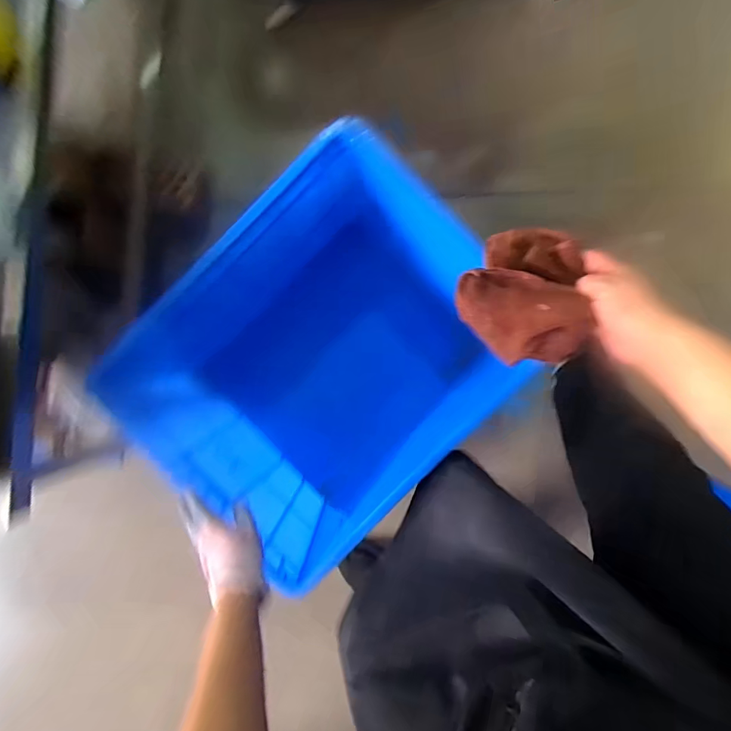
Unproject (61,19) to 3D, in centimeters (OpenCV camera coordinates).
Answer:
(-61.6, -69.9, 83.6)

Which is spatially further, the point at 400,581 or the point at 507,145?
the point at 507,145

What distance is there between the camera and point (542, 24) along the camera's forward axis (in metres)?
1.054

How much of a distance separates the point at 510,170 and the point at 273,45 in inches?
27.53

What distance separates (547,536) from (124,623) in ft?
3.088

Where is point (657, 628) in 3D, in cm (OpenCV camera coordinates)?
(29.7, 26.8, 42.1)

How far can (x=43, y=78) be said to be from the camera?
2.401ft

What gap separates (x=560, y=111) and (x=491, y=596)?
120.5cm

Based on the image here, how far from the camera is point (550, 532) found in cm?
51.6

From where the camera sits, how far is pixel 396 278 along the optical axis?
105.8cm

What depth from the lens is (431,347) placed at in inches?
45.47

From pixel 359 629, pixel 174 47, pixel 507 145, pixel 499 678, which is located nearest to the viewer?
pixel 499 678

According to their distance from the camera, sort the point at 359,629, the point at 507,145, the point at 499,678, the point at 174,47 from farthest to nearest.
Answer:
the point at 507,145 > the point at 174,47 > the point at 359,629 > the point at 499,678

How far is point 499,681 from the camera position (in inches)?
18.37

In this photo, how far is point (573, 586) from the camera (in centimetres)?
47.1

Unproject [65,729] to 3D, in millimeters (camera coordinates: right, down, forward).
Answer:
(-650, 790, 896)

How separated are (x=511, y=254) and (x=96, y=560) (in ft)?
3.064

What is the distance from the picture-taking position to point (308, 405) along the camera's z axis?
1.120 m

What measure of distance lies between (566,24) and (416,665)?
141.7cm

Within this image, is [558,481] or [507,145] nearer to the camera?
[558,481]

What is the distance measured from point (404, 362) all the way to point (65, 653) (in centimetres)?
100.7

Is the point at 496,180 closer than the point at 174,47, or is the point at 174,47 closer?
the point at 174,47

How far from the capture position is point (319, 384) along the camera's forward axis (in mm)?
1136
